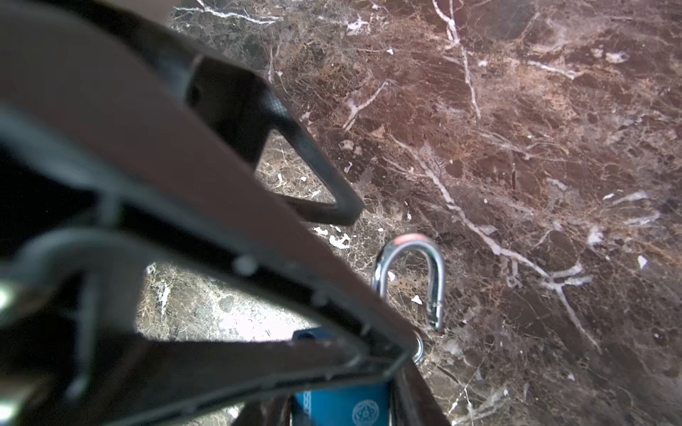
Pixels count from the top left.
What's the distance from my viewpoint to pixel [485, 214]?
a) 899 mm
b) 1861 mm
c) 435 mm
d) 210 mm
d)
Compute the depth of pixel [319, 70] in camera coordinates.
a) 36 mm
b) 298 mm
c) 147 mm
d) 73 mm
b)
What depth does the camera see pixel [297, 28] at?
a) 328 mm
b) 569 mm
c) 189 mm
a)
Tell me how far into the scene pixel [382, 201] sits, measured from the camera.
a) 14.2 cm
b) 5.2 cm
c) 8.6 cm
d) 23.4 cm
d)
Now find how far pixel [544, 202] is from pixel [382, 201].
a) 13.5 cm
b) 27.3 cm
a)
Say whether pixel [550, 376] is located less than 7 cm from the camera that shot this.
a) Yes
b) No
b)
